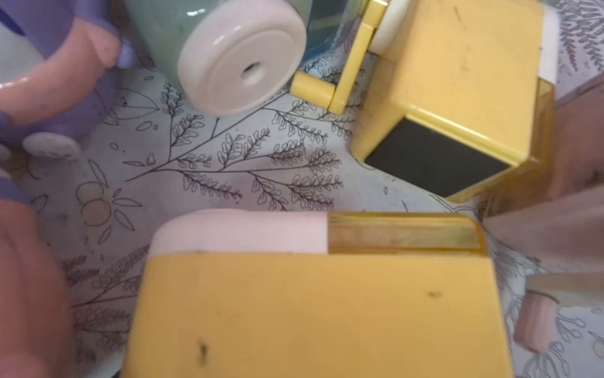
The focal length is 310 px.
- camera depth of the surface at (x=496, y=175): 11.9 cm
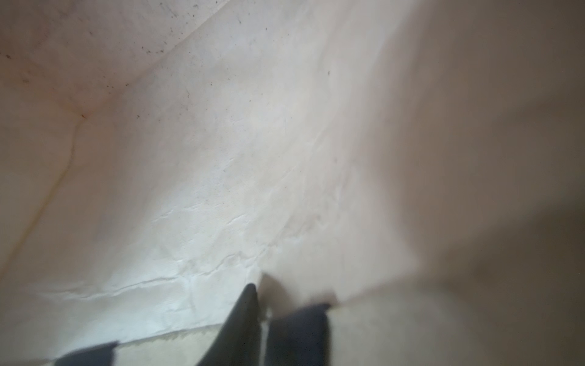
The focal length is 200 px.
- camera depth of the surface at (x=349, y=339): 6.3 cm
